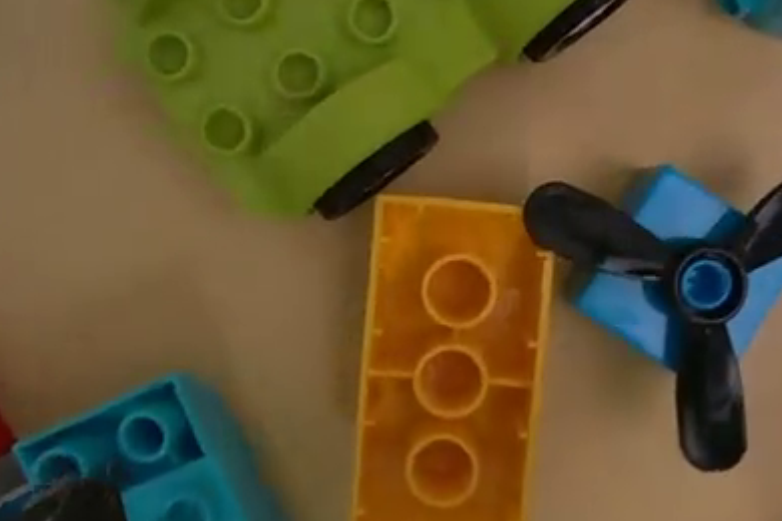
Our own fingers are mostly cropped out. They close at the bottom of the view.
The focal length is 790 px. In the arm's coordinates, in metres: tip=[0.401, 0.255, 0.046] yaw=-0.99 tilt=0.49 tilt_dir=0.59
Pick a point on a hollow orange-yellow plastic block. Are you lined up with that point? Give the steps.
Hollow orange-yellow plastic block: at (458, 299)
Going straight down, the gripper lands at: (473, 433)
Error right in the image ≈ -0.002 m
Error up in the image ≈ 0.024 m
Image right, in the arm's axes = (cos(yaw), sin(yaw)) = (cos(-0.99), sin(-0.99)) = (0.549, -0.836)
Image up, in the arm's axes = (-sin(yaw), cos(yaw)) = (0.836, 0.549)
Move = error right × image right + error up × image up = -0.002 × (0.549, -0.836) + 0.024 × (0.836, 0.549) = (0.019, 0.015) m
New position = tip + move = (0.401, 0.255) + (0.019, 0.015) = (0.420, 0.270) m
Length of the move = √(0.019² + 0.015²) = 0.024 m
Lined up (within 0.02 m)? 0.024 ≥ 0.02, so no
